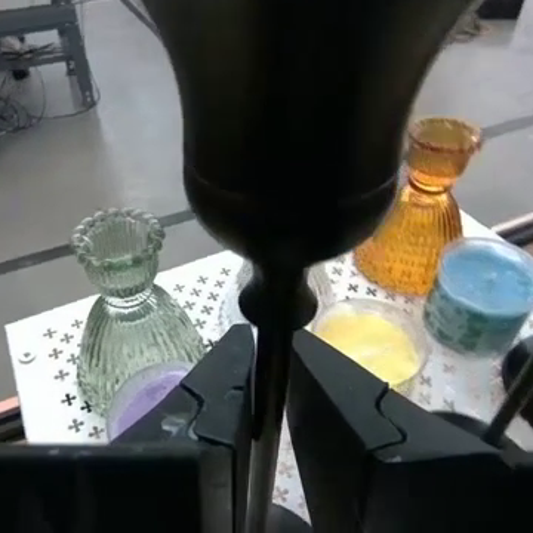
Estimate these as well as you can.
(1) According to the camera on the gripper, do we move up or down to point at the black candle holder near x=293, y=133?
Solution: The answer is up.
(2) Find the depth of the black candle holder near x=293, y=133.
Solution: Roughly 2.5 inches.
